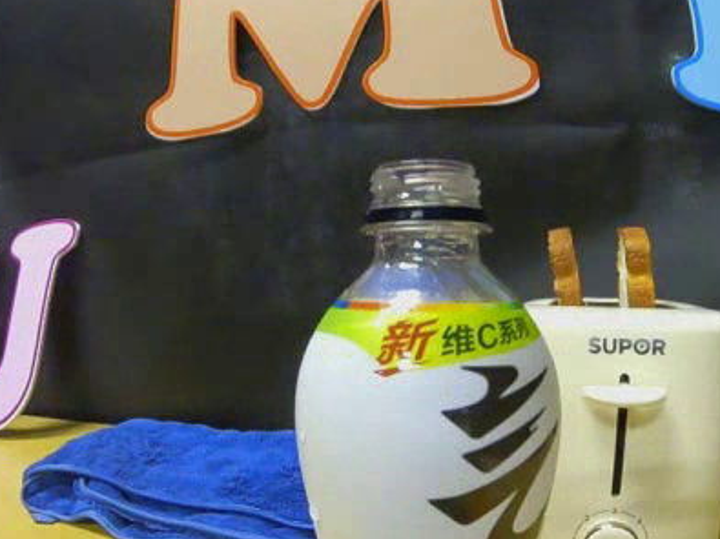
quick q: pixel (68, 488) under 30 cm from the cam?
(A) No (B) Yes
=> A
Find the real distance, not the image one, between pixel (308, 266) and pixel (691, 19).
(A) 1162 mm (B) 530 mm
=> B
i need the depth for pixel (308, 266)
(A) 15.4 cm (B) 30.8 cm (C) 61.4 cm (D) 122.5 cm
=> C
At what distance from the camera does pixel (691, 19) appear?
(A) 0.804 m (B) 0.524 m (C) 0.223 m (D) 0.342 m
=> B
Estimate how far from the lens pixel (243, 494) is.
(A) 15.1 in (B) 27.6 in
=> A
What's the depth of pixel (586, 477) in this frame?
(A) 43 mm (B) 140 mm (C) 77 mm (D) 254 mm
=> D
